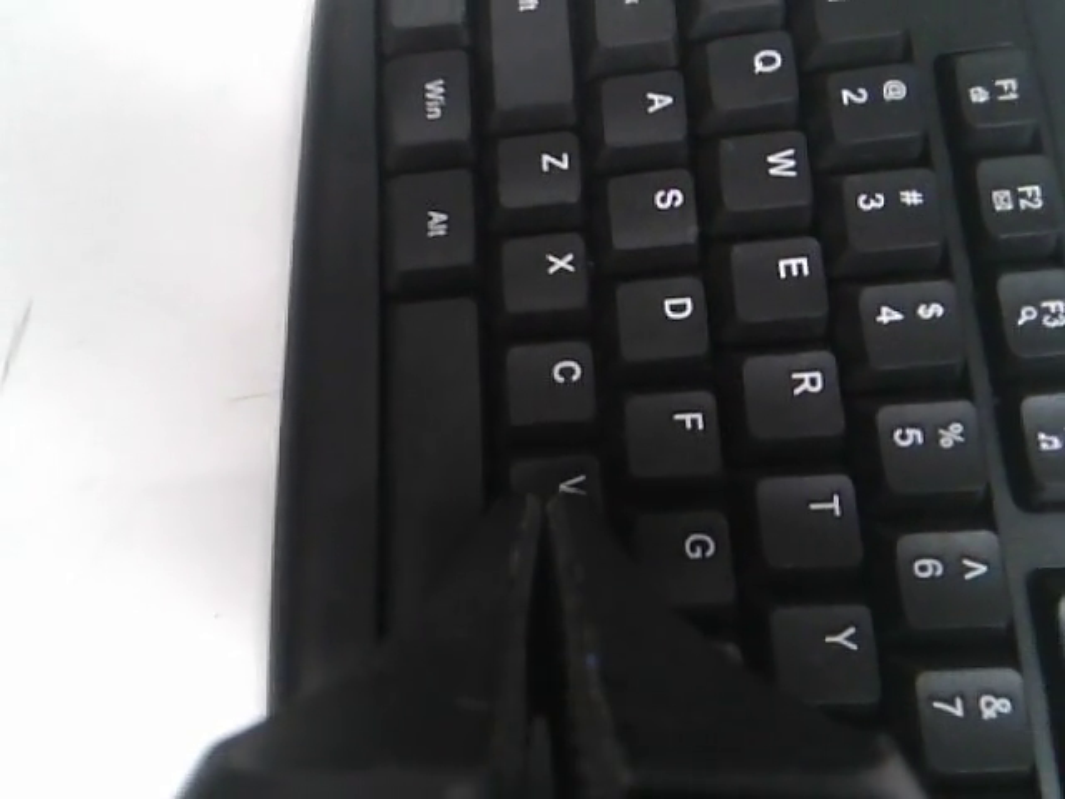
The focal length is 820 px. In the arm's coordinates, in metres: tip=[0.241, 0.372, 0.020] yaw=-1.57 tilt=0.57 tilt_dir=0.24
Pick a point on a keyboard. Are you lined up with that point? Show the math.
Keyboard: at (704, 267)
Spot straight below the gripper: (545, 594)
Gap right in the image ≈ 0.025 m
Gap up in the image ≈ 0.053 m
Image right, in the arm's axes = (cos(yaw), sin(yaw)) = (cos(-1.57), sin(-1.57)) = (0.001, -1.000)
Image up, in the arm's axes = (-sin(yaw), cos(yaw)) = (1.000, 0.001)
Move = gap right × image right + gap up × image up = 0.025 × (0.001, -1.000) + 0.053 × (1.000, 0.001) = (0.053, -0.025) m
Goal = tip + move = (0.241, 0.372) + (0.053, -0.025) = (0.294, 0.347) m
Distance to move = √(0.053² + (-0.025)²) = 0.059 m
Lined up (within 0.02 m)? 0.059 ≥ 0.02, so no
